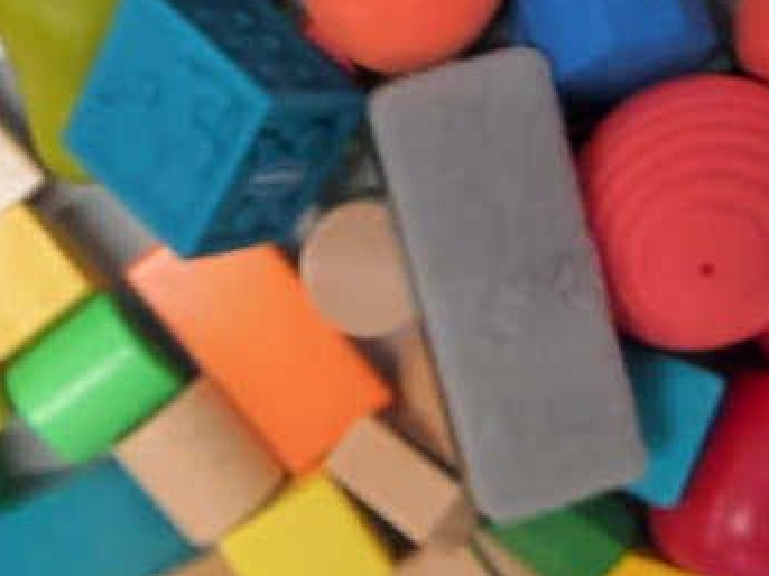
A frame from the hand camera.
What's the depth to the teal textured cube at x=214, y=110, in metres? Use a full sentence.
The estimated depth of the teal textured cube at x=214, y=110 from the camera is 0.306 m.
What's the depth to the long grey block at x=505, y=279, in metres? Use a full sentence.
The estimated depth of the long grey block at x=505, y=279 from the camera is 0.323 m.
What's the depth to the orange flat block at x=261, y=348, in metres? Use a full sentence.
The estimated depth of the orange flat block at x=261, y=348 from the camera is 0.385 m.
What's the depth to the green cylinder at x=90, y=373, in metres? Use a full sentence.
The estimated depth of the green cylinder at x=90, y=373 from the camera is 0.371 m.
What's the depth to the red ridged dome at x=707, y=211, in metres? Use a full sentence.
The estimated depth of the red ridged dome at x=707, y=211 from the camera is 0.322 m.
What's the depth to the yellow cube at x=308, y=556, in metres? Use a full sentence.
The estimated depth of the yellow cube at x=308, y=556 from the camera is 0.384 m.
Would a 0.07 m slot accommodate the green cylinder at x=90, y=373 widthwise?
yep
